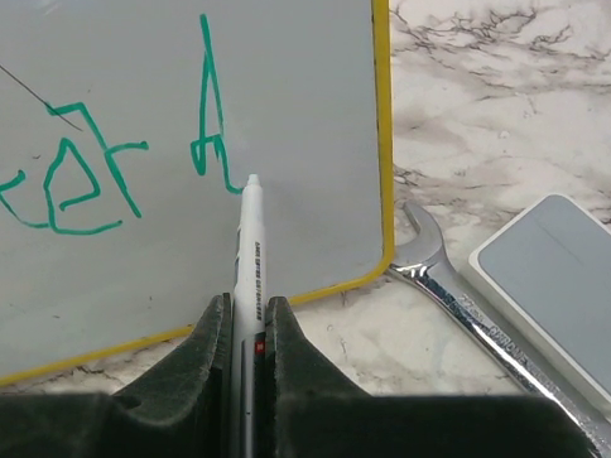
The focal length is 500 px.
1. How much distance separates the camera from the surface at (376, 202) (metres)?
It's roughly 0.227 metres from the lens.
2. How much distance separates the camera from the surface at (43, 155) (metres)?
It's roughly 0.174 metres from the lens.
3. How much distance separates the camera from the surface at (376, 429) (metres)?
It's roughly 0.033 metres from the lens.
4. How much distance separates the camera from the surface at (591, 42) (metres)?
It's roughly 0.346 metres from the lens.
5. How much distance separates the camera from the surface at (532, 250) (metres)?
It's roughly 0.261 metres from the lens.
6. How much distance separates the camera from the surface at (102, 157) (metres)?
It's roughly 0.180 metres from the lens.
